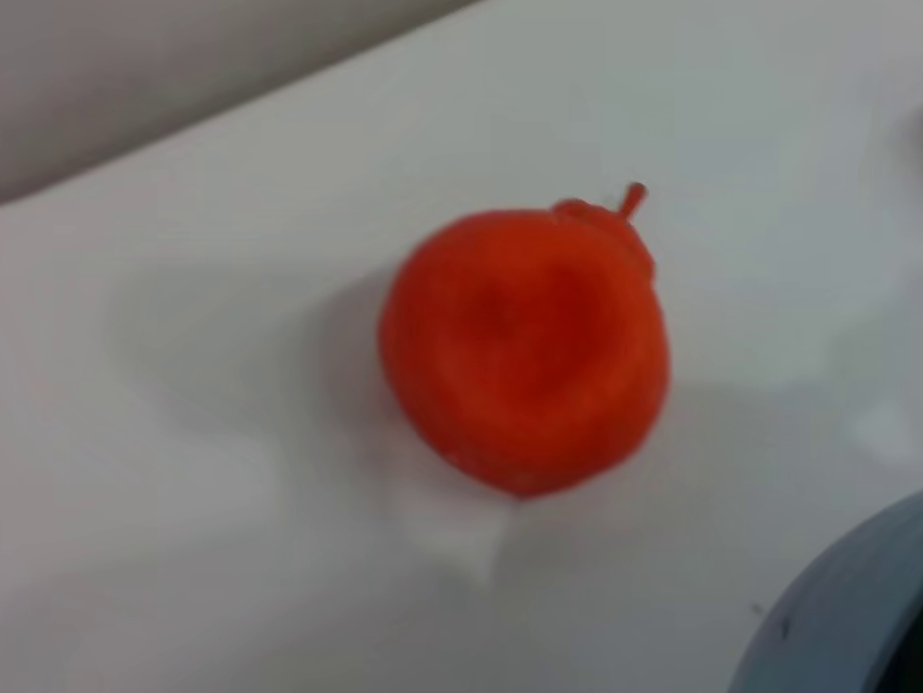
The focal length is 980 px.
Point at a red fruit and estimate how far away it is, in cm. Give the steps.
Location: (523, 345)
Endpoints: (501, 211), (553, 491)
Span in the image = √((553 − 501)² + (491 − 211)²) = 285 px
True span ≈ 7.9 cm
Distance = focal length × true span ÷ span in the image = 980 × 7.9 ÷ 285 = 27.2 cm
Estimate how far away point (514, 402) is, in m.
0.258
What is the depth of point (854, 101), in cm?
36.5
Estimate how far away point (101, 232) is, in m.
0.314
